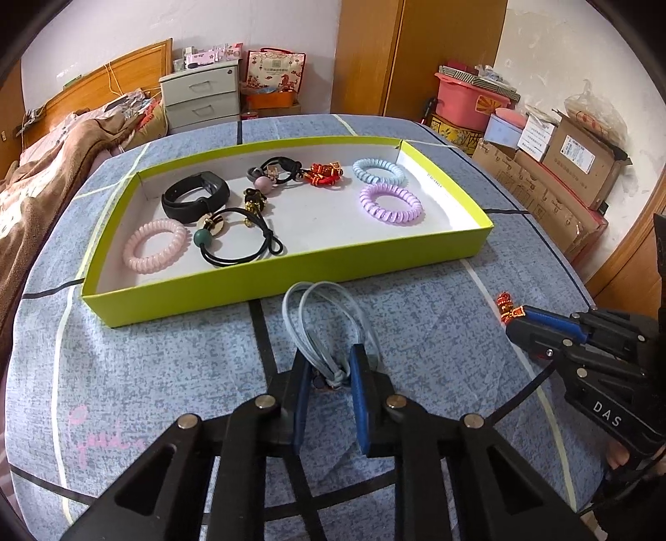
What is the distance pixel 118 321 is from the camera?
0.114 meters

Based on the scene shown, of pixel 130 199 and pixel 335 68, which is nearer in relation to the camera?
pixel 130 199

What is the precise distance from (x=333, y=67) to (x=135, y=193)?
69.32 inches

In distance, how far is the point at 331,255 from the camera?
0.420ft

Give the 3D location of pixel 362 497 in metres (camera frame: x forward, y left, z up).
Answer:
(0.083, -0.015, -0.093)

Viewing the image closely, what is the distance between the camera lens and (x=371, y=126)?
1.108 feet

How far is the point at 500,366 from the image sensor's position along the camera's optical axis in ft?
0.419

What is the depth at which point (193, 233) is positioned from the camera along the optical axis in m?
0.169

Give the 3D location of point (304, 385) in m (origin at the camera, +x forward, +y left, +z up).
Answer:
(0.091, 0.009, -0.037)

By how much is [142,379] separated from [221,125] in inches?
14.87

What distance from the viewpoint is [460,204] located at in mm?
188

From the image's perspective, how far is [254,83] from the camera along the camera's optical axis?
111.0 centimetres

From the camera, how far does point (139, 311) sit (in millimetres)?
115

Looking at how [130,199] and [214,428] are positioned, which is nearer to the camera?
[214,428]

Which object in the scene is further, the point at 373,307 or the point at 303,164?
the point at 303,164

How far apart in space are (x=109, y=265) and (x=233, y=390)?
12.2cm

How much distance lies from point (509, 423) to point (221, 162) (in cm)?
29.8
